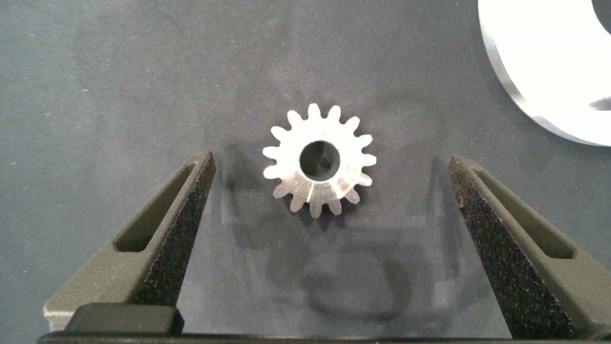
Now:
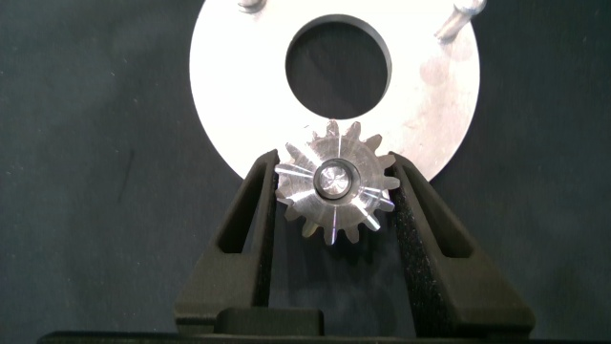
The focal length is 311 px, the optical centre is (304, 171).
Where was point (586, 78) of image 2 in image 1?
out of view
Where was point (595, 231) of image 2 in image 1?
out of view
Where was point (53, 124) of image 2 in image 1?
out of view
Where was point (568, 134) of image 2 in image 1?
out of view
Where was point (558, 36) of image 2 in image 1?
out of view
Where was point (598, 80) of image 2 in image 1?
out of view
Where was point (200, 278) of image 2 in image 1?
on the gripper
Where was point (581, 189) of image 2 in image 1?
out of view
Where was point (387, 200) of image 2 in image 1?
on the gripper
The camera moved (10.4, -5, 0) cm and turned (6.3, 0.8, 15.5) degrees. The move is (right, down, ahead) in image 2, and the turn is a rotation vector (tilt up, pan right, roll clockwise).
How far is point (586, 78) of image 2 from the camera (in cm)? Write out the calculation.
Same point in image 1: out of view, so can't triangulate
Depth ≈ 15.9 cm
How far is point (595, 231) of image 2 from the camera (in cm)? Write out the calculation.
Same point in image 1: out of view, so can't triangulate
Depth ≈ 15.6 cm
